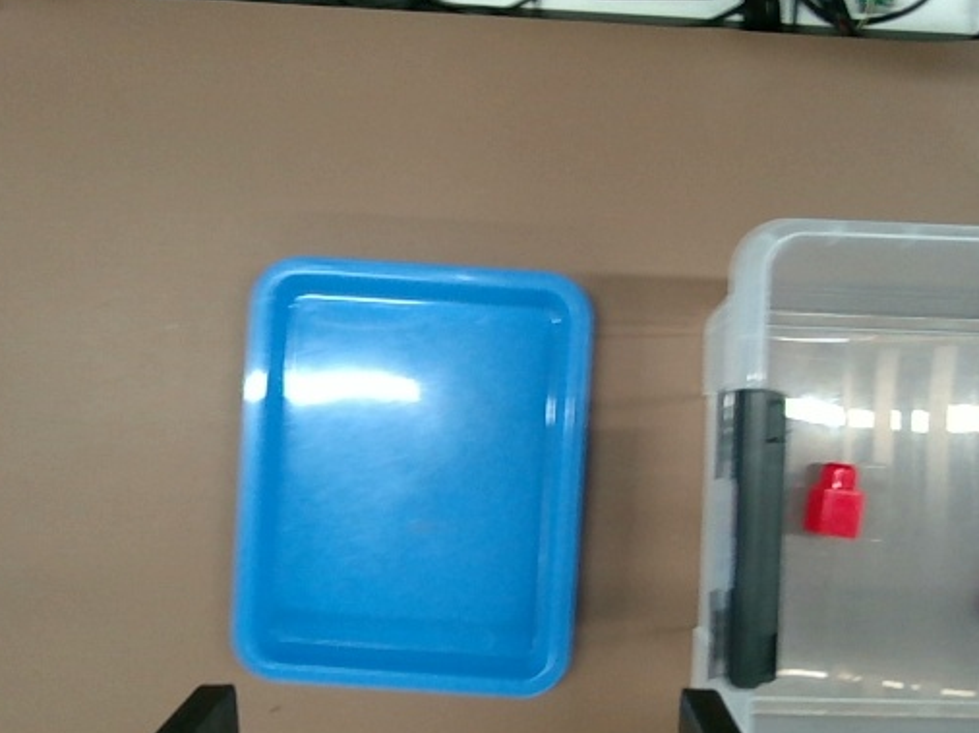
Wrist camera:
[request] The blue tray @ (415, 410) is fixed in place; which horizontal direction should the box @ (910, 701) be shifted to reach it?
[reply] left
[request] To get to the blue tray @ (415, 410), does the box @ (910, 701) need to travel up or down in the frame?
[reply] up
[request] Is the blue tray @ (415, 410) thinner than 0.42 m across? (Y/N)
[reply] Y
